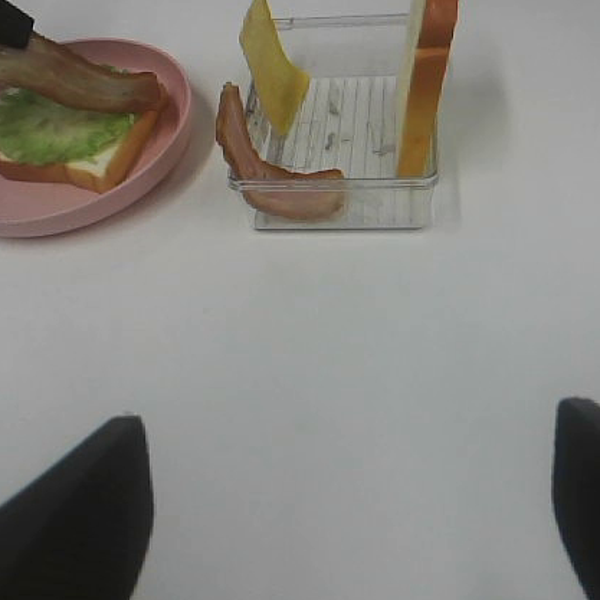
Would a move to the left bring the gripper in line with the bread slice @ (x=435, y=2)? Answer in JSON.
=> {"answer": false}
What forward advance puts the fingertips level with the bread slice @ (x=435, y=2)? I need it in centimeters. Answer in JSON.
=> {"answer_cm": 33.7}
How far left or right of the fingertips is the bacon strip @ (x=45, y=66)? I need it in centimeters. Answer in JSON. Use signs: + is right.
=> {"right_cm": -18.5}
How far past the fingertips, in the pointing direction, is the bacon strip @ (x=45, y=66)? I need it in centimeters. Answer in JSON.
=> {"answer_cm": 39.3}
